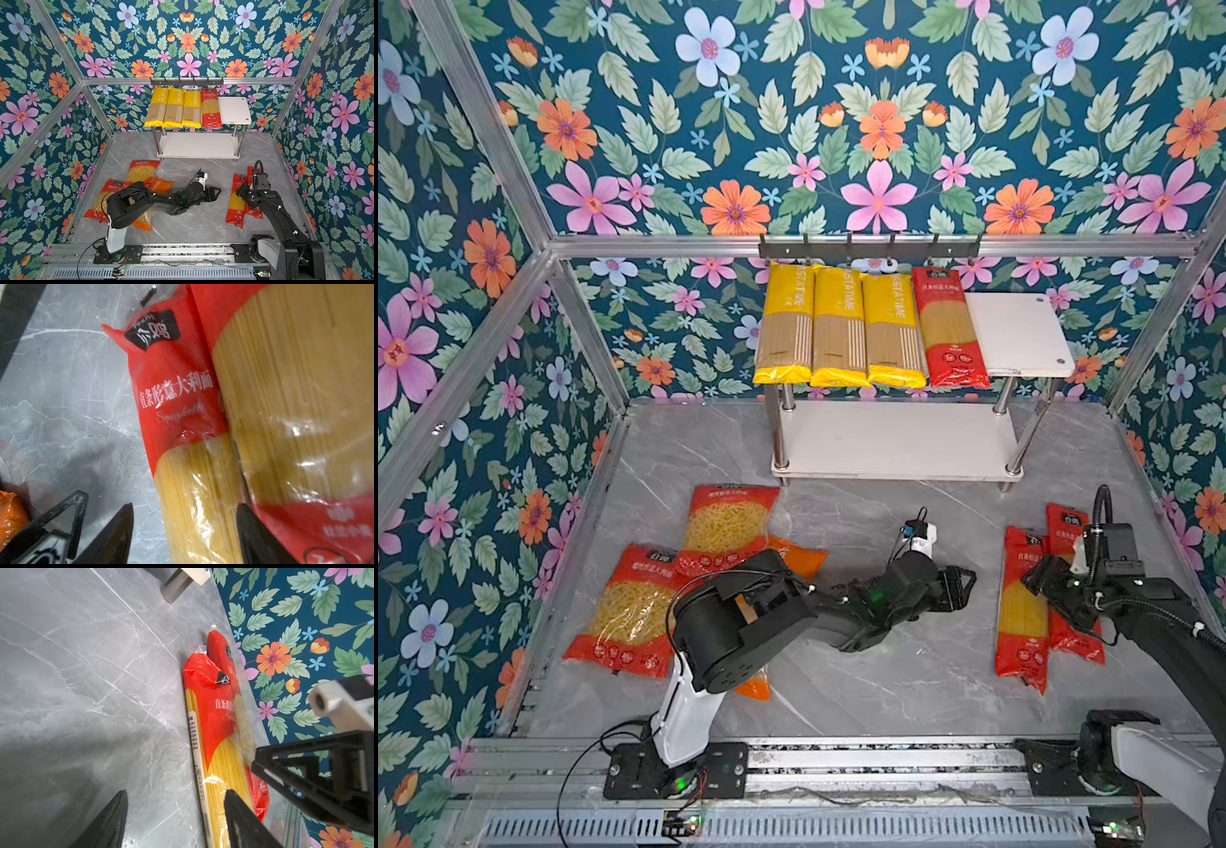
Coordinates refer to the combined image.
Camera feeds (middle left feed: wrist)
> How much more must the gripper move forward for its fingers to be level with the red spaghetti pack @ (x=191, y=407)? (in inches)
1.3
